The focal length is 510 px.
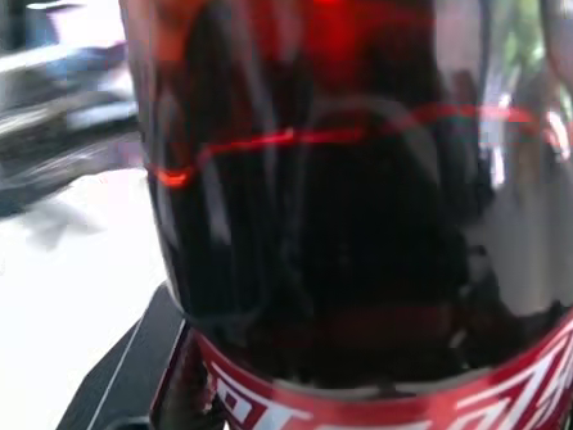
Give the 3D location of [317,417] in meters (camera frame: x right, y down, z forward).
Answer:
(0.003, 0.022, 0.054)

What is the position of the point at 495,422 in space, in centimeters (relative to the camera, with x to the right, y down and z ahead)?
(2.4, 2.4, 5.5)

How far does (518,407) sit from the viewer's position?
0.056 meters

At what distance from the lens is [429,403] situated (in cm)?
5.2

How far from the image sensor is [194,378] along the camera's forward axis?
6.5 cm

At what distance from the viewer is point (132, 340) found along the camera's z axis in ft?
0.219

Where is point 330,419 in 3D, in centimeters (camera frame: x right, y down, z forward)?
(0.5, 2.2, 5.4)

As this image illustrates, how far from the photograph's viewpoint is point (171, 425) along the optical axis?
2.34 inches

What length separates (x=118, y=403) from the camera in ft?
0.190

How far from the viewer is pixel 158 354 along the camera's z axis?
0.064 meters

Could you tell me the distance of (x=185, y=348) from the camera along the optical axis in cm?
6.5

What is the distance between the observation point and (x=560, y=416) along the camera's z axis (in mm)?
62
